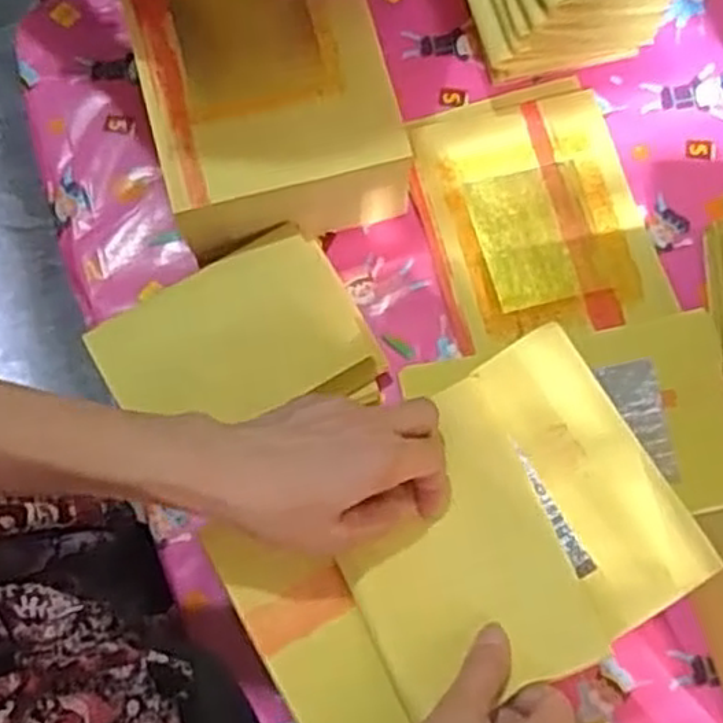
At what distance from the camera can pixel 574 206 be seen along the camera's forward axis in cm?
67.5

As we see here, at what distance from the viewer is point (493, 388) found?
19.78 inches

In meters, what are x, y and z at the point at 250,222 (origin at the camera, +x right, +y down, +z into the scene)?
(-0.075, -0.094, 0.614)

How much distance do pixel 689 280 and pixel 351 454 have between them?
1.171ft

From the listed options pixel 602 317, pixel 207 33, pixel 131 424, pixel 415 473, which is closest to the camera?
pixel 131 424

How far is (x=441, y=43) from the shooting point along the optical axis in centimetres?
71.0

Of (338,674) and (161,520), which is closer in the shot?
(338,674)

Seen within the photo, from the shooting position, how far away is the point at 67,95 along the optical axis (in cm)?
69.1

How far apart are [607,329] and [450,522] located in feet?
0.748

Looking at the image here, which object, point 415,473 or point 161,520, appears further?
point 161,520

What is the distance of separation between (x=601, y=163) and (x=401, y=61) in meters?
0.175

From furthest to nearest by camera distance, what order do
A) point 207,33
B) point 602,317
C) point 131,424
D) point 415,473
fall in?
point 602,317 → point 207,33 → point 415,473 → point 131,424

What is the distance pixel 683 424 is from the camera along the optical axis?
0.631 m

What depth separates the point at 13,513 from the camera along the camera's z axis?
1.670 feet

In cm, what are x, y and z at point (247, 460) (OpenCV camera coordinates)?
(-5.2, 4.5, 41.1)

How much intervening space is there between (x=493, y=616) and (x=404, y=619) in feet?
0.154

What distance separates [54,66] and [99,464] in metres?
0.427

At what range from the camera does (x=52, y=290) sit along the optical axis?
1464 millimetres

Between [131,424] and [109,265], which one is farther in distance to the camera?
[109,265]

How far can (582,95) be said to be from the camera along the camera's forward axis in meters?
0.699

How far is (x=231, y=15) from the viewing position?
58.9 centimetres

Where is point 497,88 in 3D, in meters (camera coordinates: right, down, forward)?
(0.105, -0.211, 0.699)

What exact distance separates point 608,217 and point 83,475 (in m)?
0.445
